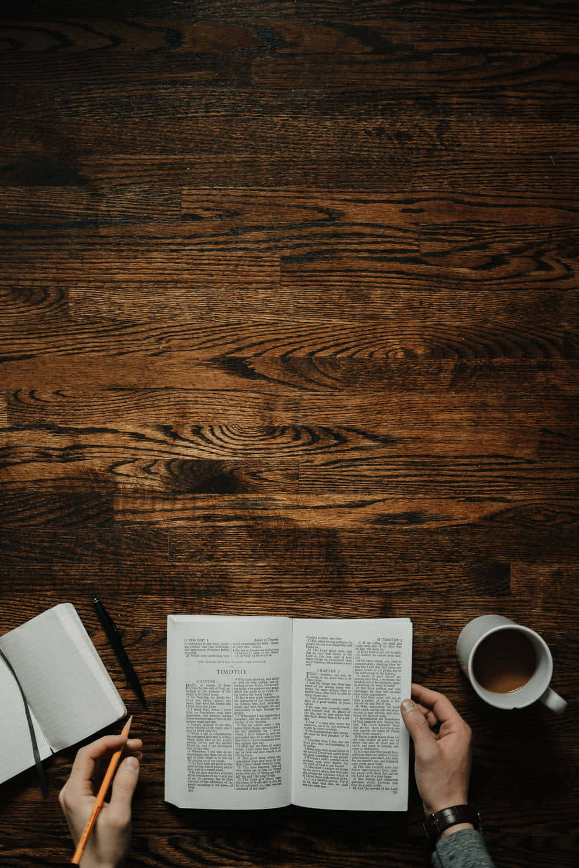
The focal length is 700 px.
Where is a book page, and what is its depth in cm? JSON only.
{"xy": [227, 713], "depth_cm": 77.3}
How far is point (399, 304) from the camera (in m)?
0.824
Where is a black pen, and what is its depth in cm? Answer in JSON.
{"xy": [118, 647], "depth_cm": 78.8}
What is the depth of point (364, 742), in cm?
77.2
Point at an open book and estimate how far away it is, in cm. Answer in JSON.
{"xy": [286, 712], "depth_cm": 77.5}
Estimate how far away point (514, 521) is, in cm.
81.0
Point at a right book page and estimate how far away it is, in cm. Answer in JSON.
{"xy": [351, 713], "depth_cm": 77.4}
